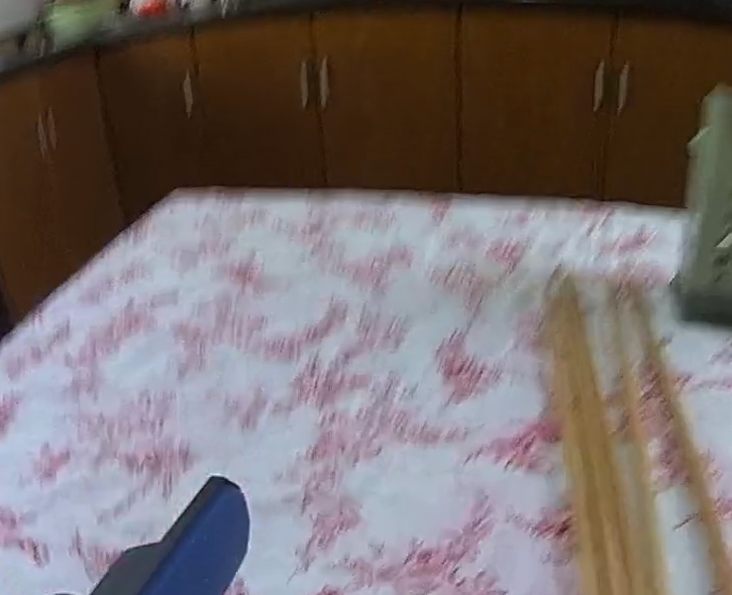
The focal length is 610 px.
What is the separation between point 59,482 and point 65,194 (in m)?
1.648

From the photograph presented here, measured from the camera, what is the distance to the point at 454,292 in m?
0.389

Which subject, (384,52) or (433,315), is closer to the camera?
(433,315)

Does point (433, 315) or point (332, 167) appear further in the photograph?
point (332, 167)

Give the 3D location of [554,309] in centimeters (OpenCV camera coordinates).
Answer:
(11.5, 0.7, 36.1)

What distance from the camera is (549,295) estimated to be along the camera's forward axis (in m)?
0.375

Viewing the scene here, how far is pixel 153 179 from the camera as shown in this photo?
186.4 centimetres

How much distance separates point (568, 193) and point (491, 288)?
4.056ft

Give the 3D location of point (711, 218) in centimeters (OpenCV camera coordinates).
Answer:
(18.9, -4.6, 29.6)

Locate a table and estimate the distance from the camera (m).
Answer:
(328, 363), 0.337 m

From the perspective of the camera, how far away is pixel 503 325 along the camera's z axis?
0.351 meters

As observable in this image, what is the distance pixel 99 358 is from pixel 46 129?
4.986ft

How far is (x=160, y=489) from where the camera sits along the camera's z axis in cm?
26.6

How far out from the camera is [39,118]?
1.526 m

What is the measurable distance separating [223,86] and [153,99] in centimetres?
26.0

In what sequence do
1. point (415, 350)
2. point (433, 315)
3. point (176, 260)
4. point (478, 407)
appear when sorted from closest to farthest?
1. point (478, 407)
2. point (415, 350)
3. point (433, 315)
4. point (176, 260)

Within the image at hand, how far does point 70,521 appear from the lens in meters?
0.251

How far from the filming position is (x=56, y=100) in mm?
1583
